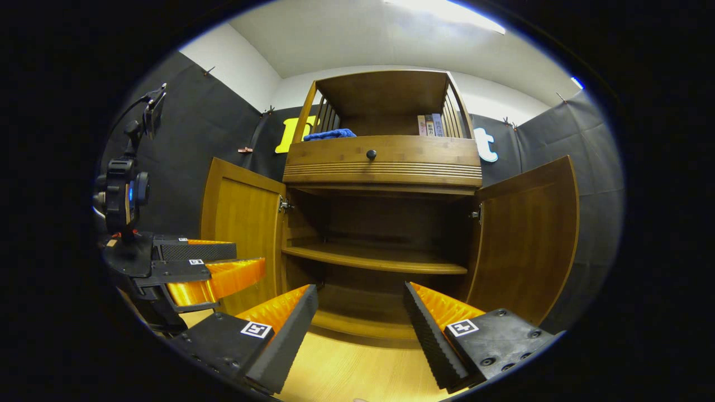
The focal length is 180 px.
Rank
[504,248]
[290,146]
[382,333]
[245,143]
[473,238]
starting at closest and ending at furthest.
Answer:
[504,248], [473,238], [382,333], [290,146], [245,143]

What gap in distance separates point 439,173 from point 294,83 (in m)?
2.466

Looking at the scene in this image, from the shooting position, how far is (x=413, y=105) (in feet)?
2.489

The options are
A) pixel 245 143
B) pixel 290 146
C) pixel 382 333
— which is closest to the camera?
pixel 382 333

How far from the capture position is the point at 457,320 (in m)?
0.071

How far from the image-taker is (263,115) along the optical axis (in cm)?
118.2

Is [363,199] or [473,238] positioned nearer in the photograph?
[473,238]

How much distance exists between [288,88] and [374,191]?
92.22 inches

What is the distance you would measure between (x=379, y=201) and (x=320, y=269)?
0.455 m

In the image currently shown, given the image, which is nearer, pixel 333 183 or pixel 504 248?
pixel 504 248

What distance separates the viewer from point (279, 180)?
3.313 ft

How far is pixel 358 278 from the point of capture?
0.779 meters

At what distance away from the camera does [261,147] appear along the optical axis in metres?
1.079

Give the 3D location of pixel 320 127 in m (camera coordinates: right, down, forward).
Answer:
(-0.176, -0.414, 0.761)

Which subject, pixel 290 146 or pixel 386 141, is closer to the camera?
pixel 386 141

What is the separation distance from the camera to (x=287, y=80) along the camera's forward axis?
1841 millimetres

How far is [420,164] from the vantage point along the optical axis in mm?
417

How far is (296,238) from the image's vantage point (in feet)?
1.968

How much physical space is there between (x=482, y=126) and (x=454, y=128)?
65.8 centimetres

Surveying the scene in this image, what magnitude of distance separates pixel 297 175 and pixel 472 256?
0.537 metres

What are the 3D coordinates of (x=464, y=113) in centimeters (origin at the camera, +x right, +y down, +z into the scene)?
(32.6, -31.9, 41.5)

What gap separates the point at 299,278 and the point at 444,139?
0.698 meters

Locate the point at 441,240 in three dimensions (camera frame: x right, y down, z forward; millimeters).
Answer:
(379, 183, 751)
